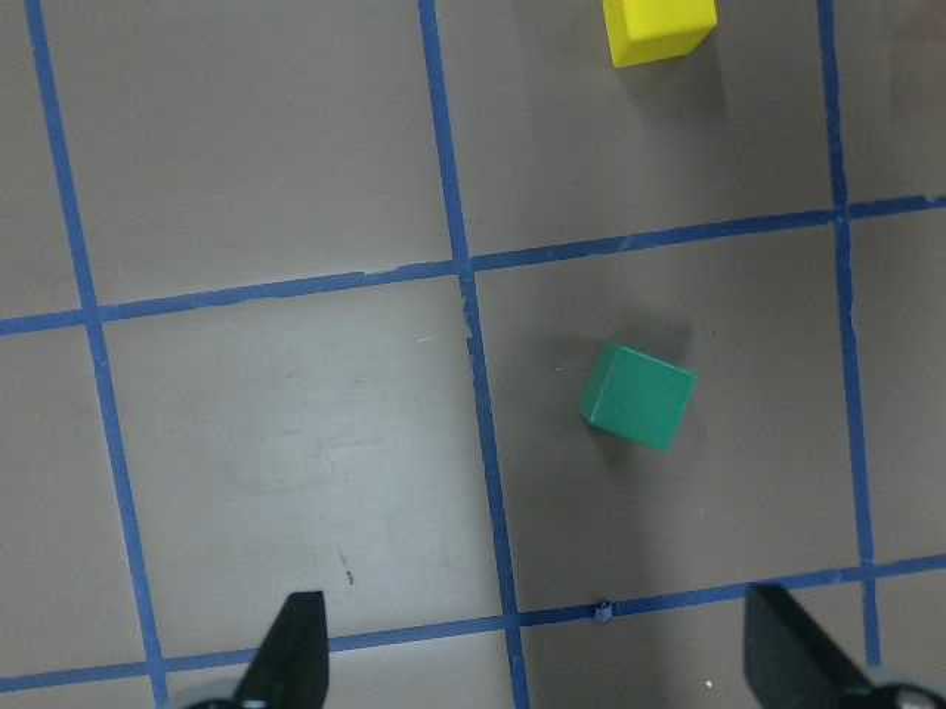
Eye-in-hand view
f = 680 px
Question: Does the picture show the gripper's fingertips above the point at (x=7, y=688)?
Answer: yes

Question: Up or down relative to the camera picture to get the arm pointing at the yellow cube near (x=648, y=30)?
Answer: up

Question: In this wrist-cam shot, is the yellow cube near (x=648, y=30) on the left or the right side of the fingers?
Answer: right

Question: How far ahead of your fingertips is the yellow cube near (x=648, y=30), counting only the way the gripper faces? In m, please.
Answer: 0.239

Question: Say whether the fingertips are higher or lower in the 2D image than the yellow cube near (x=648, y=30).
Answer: lower

